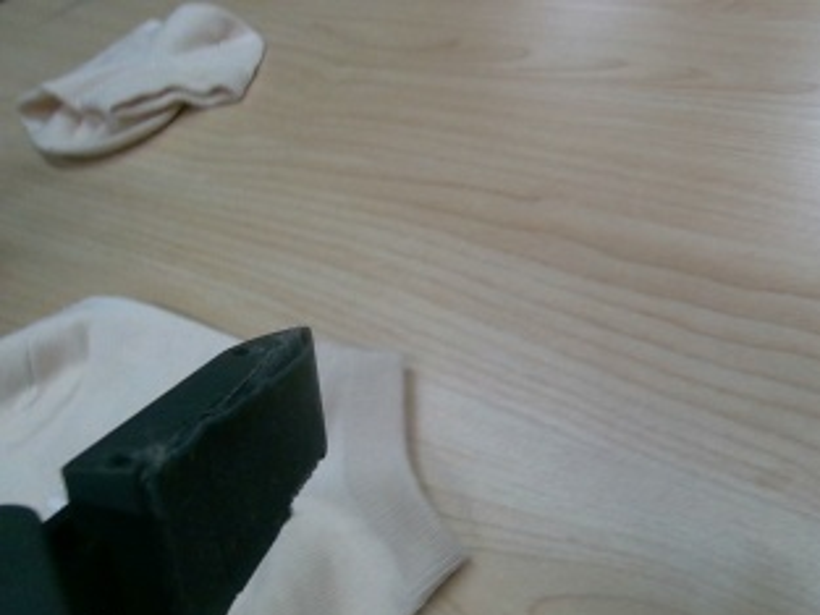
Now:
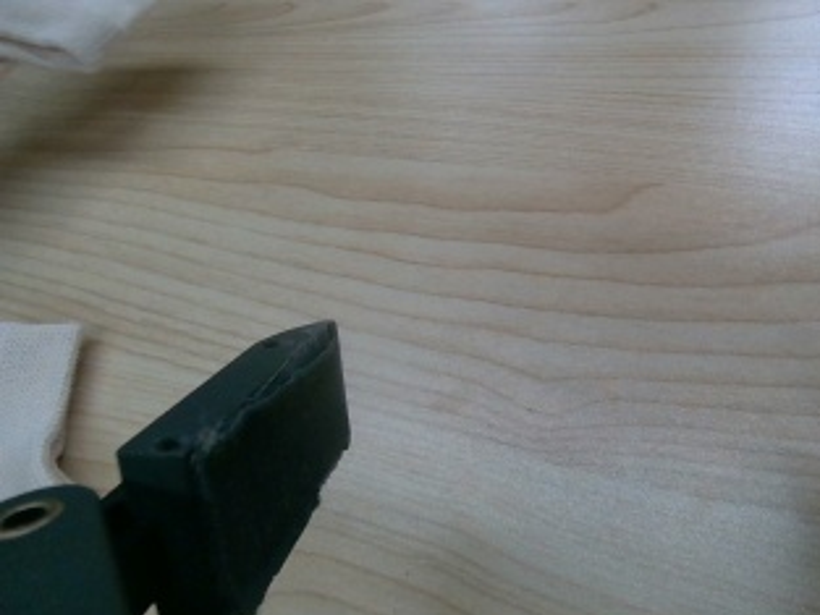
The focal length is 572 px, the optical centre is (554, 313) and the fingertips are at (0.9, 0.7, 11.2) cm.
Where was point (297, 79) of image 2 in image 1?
[549, 129]
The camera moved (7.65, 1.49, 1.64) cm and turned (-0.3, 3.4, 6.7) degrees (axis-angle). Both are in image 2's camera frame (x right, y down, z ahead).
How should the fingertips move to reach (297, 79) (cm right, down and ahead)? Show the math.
Match in image 1: (549, 129)
Lens distortion: small
Without the rotation = (549, 129) rotated by (0.3, -3.4, -6.7) degrees = (493, 129)
Parallax in x = 493 - 297 = 196 px
Pixels from centre = 493 - 554 = -61 px
Depth = (focal length * move right - pixels from centre * move ahead) / parallax = (572 * 7.65 - (-61) * 1.64) / 196 = (4375.8 - (-100.04)) / 196 = 4475.84 / 196 = 22.8 cm
Right of the camera: about -10.4 cm
Down from the camera: about -9.5 cm
Offset = (right, down, depth) - fingertips = (-10.4, -9.5, 22.8) - (0.9, 0.7, 11.2) = (-11.3, -10.2, 11.6) cm
If I closed now, would that point be between the fingertips? no
